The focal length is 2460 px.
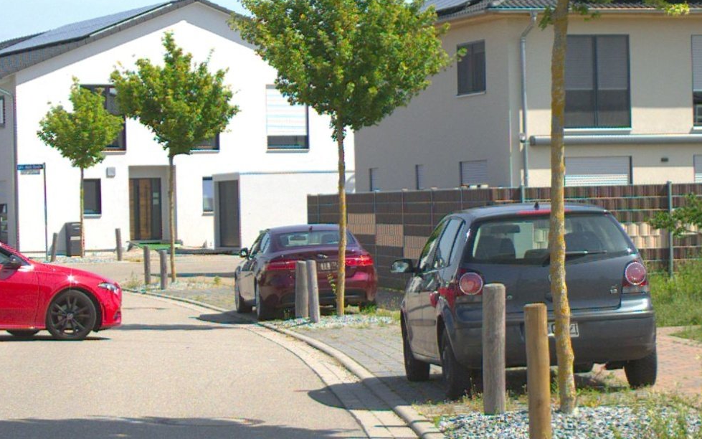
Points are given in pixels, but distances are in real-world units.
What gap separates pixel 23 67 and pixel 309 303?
4324 cm

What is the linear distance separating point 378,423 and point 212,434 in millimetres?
1422

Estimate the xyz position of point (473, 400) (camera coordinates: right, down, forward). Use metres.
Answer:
(0.93, 1.37, 18.78)

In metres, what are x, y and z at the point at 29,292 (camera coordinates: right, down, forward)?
(-3.96, 0.89, 30.12)

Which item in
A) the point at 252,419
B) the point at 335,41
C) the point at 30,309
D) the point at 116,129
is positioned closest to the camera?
the point at 252,419

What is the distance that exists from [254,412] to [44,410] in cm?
159

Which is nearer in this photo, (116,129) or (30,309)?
(30,309)

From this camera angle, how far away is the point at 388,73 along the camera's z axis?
3434cm

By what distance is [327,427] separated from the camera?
55.6 ft

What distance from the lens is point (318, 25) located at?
35097 millimetres

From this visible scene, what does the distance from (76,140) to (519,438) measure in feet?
192

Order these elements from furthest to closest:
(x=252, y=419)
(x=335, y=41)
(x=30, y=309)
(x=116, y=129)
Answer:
1. (x=116, y=129)
2. (x=335, y=41)
3. (x=30, y=309)
4. (x=252, y=419)

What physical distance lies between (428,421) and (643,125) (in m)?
39.5

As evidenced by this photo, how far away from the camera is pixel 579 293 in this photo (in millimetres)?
15956

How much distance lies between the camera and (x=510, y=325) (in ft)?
55.2

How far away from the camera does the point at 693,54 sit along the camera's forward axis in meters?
56.4

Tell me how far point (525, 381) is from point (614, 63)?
3937 cm

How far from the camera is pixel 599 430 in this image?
15233 millimetres

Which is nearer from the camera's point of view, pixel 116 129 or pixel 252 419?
pixel 252 419

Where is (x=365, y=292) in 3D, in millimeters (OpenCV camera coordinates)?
(205, 1031, 35162)

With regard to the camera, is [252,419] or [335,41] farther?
[335,41]

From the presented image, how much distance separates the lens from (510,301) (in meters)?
16.8

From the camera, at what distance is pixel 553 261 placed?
18.6 m
